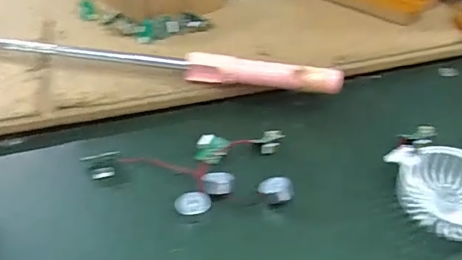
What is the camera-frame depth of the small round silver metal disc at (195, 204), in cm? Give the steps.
Opposite edges: (173, 205), (211, 201)
Real size parallel to the image plane ≈ 3.4 cm
Size in the image = √((211 − 173)² + (205 − 201)²) = 38 px
Focal length ≈ 430 px
Distance from the camera = focal length × real size ÷ size in the image = 430 × 3.4 ÷ 38 = 38.5 cm
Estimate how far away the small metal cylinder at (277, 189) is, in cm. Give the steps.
Opposite edges: (257, 190), (293, 190)
Real size parallel to the image plane ≈ 3.4 cm
Size in the image = 293 − 257 = 36 px
Distance from the camera = focal length × real size ÷ size in the image = 430 × 3.4 ÷ 36 = 40.6 cm
